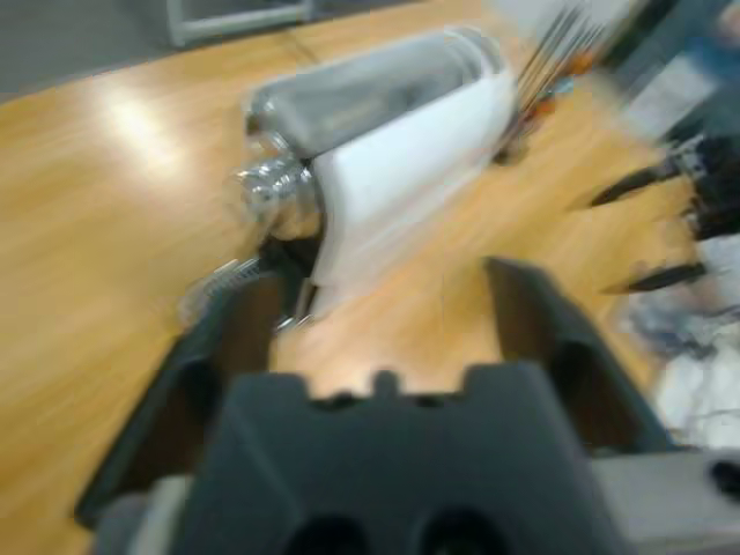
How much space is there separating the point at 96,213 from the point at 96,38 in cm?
165.5

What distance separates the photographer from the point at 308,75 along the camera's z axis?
0.604 ft

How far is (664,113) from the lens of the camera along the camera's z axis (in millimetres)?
1650

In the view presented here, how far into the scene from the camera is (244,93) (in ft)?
1.481

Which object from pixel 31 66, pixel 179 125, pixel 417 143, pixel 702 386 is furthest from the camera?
pixel 31 66

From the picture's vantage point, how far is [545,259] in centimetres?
49.8

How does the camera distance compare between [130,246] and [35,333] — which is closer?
[35,333]

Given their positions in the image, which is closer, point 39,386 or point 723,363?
point 39,386

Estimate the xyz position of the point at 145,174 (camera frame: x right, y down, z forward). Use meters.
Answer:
(-0.249, -0.134, 0.365)

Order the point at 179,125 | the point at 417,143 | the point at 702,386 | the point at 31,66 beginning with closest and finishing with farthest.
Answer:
the point at 417,143 < the point at 179,125 < the point at 702,386 < the point at 31,66

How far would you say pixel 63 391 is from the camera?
26.8 cm

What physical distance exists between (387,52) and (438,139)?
0.060m

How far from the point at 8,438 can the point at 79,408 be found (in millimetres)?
49

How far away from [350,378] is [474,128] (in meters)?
0.246

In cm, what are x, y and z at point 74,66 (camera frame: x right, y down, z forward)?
(-116.0, -89.1, 126.0)

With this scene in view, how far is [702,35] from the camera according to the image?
1442 millimetres

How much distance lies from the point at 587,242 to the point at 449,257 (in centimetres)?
26.1

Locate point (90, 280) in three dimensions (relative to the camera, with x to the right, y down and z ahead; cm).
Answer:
(-25.9, -1.8, 30.7)

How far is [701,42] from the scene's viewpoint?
4.768ft

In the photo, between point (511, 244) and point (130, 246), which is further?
point (511, 244)

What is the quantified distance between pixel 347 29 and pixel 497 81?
1.492 ft

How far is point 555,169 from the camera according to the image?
591 mm

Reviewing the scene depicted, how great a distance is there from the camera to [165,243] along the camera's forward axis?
1.123ft
